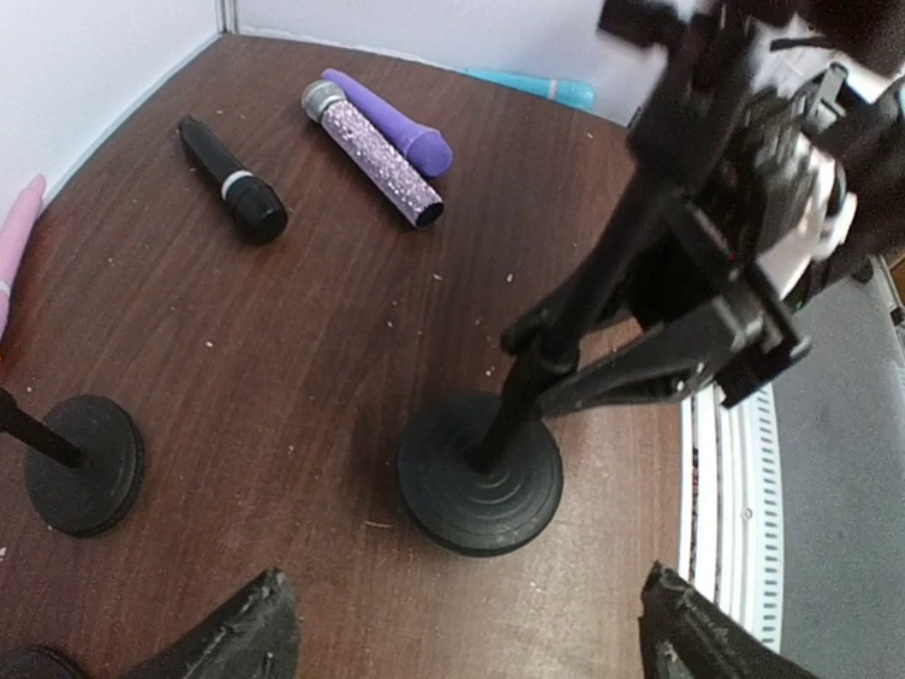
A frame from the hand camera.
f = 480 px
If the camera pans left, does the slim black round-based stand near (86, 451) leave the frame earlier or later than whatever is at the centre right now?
later
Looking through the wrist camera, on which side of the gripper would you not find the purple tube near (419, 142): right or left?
right
